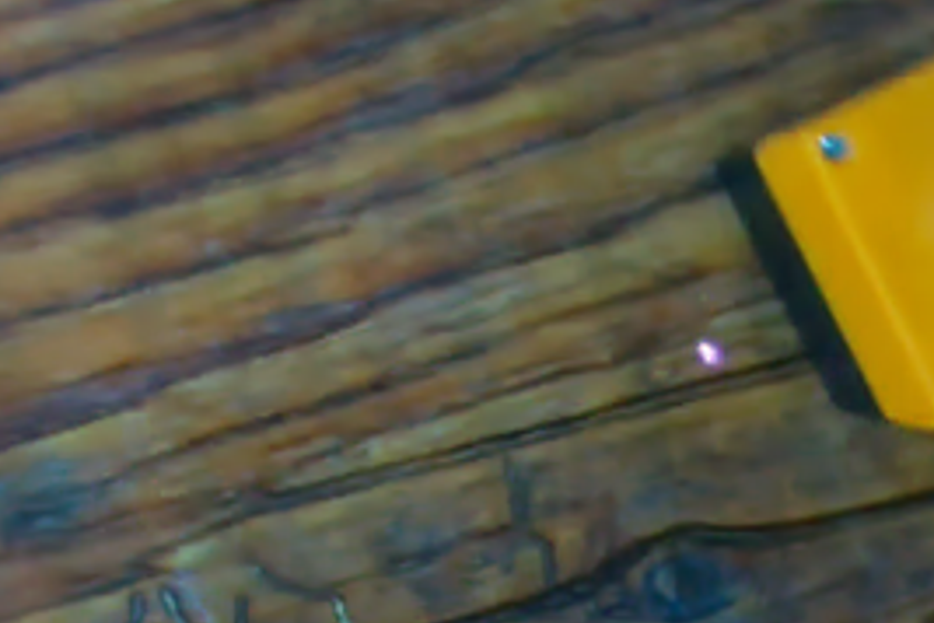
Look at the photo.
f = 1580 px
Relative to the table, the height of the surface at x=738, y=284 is 0.000 metres.
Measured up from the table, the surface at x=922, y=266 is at 0.065 metres.
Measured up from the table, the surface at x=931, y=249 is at 0.065 metres.
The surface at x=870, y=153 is 0.063 metres above the table.
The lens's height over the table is 0.413 metres.
